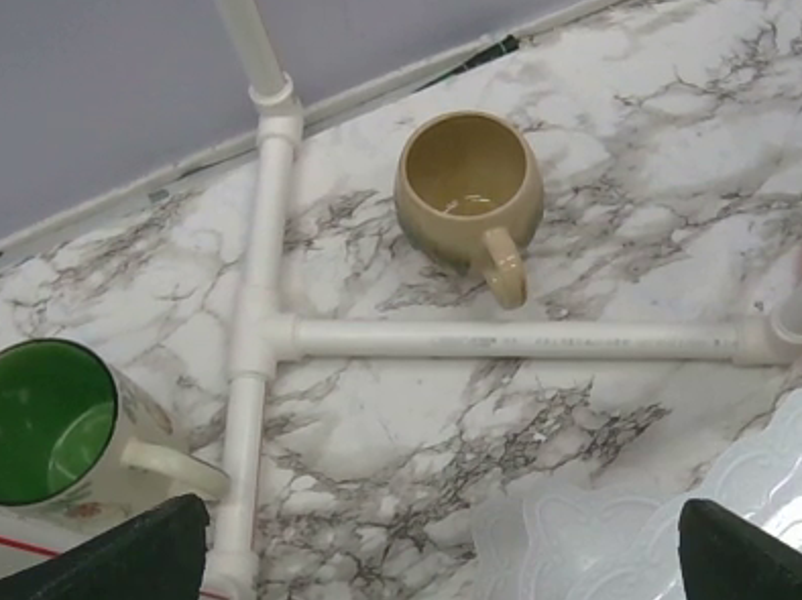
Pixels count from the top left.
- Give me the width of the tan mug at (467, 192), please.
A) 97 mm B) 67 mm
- A)
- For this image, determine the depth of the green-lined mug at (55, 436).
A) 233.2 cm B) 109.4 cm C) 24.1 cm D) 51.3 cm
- D)
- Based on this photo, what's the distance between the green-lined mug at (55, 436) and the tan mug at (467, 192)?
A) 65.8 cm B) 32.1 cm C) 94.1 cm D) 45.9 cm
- B)
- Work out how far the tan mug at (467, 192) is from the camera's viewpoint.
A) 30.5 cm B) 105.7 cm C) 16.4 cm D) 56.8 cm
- D)
